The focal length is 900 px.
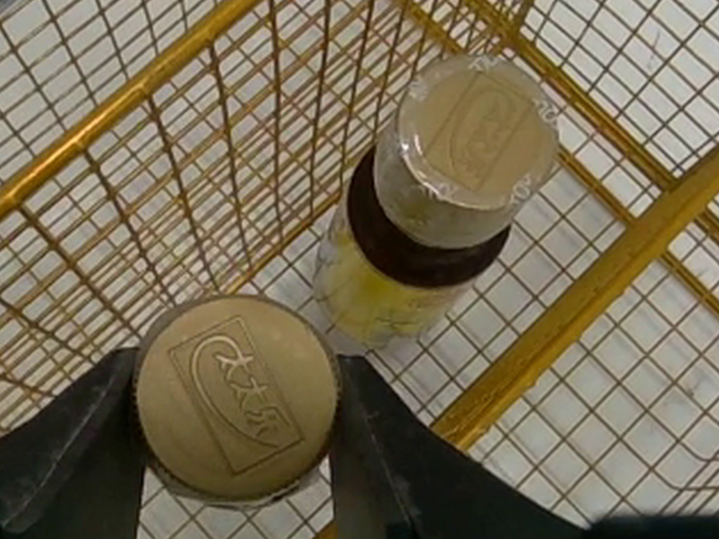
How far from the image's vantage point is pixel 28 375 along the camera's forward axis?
0.32 metres

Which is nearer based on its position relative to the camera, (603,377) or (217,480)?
(217,480)

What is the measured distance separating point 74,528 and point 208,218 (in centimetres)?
25.9

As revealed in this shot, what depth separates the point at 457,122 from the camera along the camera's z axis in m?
0.15

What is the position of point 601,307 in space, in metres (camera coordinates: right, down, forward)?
(0.047, 0.007, 0.178)

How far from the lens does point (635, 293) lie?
0.35 metres

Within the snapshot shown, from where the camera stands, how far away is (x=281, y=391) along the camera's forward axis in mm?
124

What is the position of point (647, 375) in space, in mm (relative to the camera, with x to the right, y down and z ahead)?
(105, 39, 340)

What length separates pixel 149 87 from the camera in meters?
0.14

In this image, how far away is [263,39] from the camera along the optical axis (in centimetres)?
37.2

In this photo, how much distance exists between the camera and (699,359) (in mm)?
344

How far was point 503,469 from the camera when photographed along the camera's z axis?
0.33 m

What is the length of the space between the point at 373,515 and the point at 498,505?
0.043ft

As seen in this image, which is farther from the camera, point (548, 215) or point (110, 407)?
point (548, 215)

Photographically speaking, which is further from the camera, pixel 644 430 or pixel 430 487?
pixel 644 430

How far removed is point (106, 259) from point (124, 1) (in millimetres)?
127

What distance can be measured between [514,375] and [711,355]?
0.19 metres

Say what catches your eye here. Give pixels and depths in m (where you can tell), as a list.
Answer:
- slim yellow bottle (236, 396): 0.122 m
- gold wire rack (626, 259)
